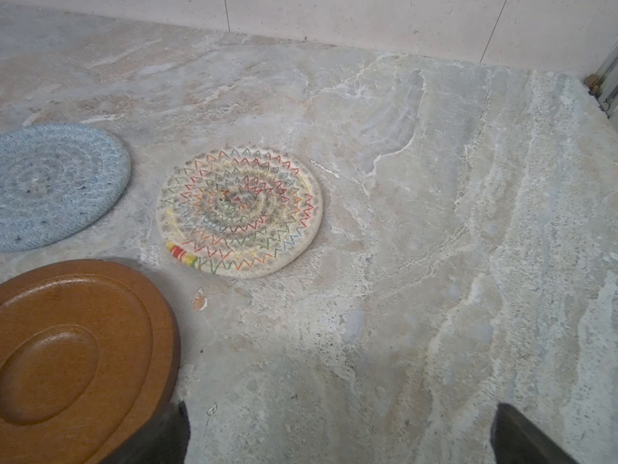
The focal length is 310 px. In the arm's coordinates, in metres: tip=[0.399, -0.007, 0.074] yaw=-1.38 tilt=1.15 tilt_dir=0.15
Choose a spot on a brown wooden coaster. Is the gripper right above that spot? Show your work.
Brown wooden coaster: at (46, 372)
Spot straight below the gripper: (325, 446)
Error right in the image ≈ -0.129 m
Error up in the image ≈ 0.024 m
Image right, in the arm's axes = (cos(yaw), sin(yaw)) = (cos(-1.38), sin(-1.38)) = (0.190, -0.982)
Image up, in the arm's axes = (-sin(yaw), cos(yaw)) = (0.982, 0.190)
Move = error right * image right + error up * image up = -0.129 * (0.190, -0.982) + 0.024 * (0.982, 0.190) = (-0.001, 0.131) m
New position = tip + move = (0.399, -0.007) + (-0.001, 0.131) = (0.398, 0.124) m
Length of the move = sqrt((-0.001)^2 + 0.131^2) = 0.131 m
Lined up (within 0.02 m)? 0.131 >= 0.02, so no
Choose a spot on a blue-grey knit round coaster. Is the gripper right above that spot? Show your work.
Blue-grey knit round coaster: at (43, 179)
Spot straight below the gripper: (325, 446)
Error right in the image ≈ -0.193 m
Error up in the image ≈ 0.138 m
Image right, in the arm's axes = (cos(yaw), sin(yaw)) = (cos(-1.38), sin(-1.38)) = (0.190, -0.982)
Image up, in the arm's axes = (-sin(yaw), cos(yaw)) = (0.982, 0.190)
Move = error right * image right + error up * image up = -0.193 * (0.190, -0.982) + 0.138 * (0.982, 0.190) = (0.099, 0.216) m
New position = tip + move = (0.399, -0.007) + (0.099, 0.216) = (0.498, 0.209) m
Length of the move = sqrt(0.099^2 + 0.216^2) = 0.238 m
Lined up (within 0.02 m)? 0.238 >= 0.02, so no
